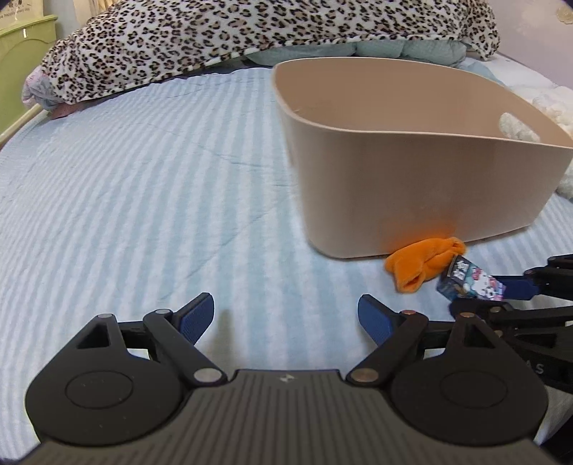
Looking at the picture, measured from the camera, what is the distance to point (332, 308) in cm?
17.6

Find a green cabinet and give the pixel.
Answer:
(21, 72)

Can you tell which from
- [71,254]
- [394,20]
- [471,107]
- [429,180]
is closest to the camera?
[429,180]

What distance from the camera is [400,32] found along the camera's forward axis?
50.5 centimetres

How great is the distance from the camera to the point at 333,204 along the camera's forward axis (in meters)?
0.158

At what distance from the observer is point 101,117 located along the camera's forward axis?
1.516 feet

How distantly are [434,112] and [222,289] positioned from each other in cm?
33.3

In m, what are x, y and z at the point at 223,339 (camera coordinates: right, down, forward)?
(-0.042, 0.070, 0.163)

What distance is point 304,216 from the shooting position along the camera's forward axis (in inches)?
7.57

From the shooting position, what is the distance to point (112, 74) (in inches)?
19.77

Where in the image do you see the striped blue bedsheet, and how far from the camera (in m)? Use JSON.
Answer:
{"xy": [143, 200], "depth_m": 0.258}

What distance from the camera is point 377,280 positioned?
7.45 inches

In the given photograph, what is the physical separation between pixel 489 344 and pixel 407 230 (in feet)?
0.382

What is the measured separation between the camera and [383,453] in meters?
0.035

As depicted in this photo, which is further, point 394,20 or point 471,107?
point 394,20

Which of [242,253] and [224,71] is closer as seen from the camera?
[242,253]

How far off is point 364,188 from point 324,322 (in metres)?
0.090

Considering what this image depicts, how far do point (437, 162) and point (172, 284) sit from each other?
19.9cm

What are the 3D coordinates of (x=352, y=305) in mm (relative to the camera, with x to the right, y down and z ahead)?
(45, 51, 177)
